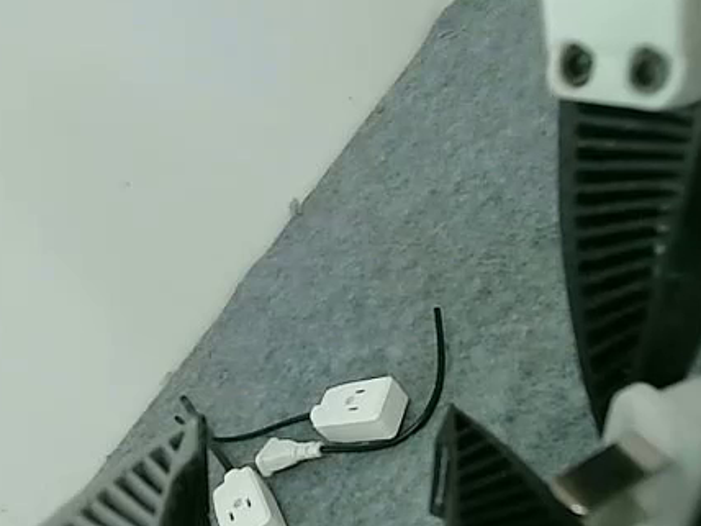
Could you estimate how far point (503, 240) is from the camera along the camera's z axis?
466 millimetres

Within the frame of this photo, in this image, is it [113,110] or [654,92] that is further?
[113,110]

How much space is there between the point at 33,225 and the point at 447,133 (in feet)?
1.06

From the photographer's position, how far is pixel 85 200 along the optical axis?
53.3cm

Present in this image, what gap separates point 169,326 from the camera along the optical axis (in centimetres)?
58.1

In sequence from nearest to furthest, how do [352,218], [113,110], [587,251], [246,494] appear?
1. [587,251]
2. [246,494]
3. [113,110]
4. [352,218]

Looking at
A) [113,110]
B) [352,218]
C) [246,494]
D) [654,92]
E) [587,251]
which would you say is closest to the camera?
[654,92]

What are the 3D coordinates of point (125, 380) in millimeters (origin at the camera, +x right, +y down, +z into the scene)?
(-174, 91, 554)

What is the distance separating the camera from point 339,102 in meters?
0.71

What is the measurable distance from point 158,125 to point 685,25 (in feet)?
1.73

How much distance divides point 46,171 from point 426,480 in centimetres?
34.1

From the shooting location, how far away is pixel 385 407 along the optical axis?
39.0 centimetres

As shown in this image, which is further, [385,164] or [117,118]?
[385,164]

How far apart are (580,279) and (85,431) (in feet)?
1.60

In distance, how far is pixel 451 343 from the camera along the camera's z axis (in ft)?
1.39

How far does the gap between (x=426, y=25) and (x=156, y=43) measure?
33.3 cm

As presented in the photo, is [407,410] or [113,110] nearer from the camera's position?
[407,410]

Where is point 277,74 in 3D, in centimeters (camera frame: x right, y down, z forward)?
(-6.5, -16.6, 66.0)

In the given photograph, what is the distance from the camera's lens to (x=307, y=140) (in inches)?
26.93

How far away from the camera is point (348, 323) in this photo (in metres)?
0.49

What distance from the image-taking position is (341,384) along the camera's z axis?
45.2 cm

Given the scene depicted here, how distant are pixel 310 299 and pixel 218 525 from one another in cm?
18.4

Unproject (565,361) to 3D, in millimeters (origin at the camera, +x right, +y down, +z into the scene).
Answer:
(105, 48, 370)
